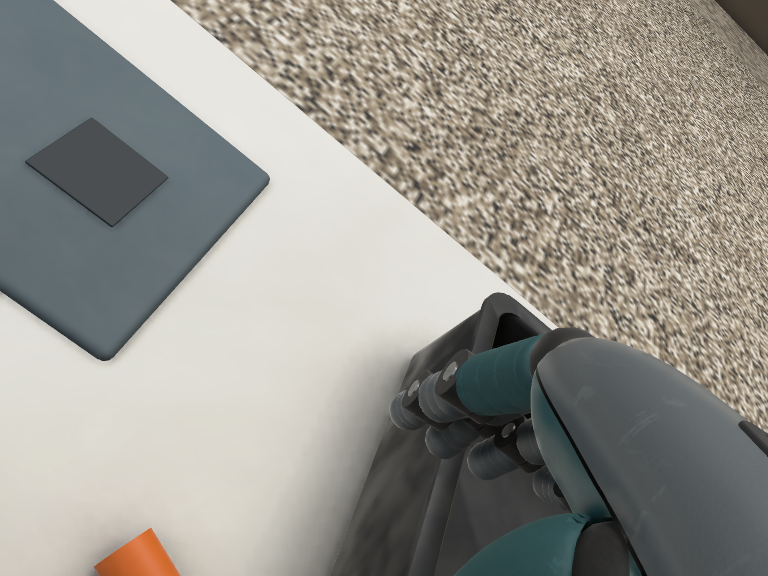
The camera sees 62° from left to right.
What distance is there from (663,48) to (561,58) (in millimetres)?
540

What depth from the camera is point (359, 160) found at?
566mm

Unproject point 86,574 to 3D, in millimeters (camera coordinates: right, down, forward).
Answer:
(-135, 130, 292)

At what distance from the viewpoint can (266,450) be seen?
374 mm

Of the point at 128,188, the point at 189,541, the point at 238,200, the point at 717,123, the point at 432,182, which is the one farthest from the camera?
the point at 717,123

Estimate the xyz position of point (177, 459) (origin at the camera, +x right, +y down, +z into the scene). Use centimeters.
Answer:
(-11.0, 9.1, 34.2)

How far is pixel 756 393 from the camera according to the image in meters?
0.799

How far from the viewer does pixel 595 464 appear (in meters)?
0.100

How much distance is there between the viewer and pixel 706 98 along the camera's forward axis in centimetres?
139.3

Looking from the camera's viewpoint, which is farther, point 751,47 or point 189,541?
point 751,47

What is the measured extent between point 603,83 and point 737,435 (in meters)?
1.068

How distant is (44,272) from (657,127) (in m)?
1.032

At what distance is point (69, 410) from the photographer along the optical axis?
12.74 inches

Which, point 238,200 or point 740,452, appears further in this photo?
point 238,200

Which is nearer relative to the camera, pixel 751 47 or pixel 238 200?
pixel 238 200

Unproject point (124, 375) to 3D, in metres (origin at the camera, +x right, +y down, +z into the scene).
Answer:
(-0.140, 0.047, 0.349)

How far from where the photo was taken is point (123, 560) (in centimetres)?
28.0

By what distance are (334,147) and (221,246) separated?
0.552ft

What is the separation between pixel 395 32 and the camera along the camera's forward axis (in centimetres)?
73.5

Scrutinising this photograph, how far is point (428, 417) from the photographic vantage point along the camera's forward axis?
20.2cm

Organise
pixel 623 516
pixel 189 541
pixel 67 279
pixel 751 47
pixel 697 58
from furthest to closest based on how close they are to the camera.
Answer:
pixel 751 47
pixel 697 58
pixel 67 279
pixel 189 541
pixel 623 516

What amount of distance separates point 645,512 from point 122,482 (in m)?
0.294

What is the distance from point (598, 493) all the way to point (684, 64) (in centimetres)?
157.1
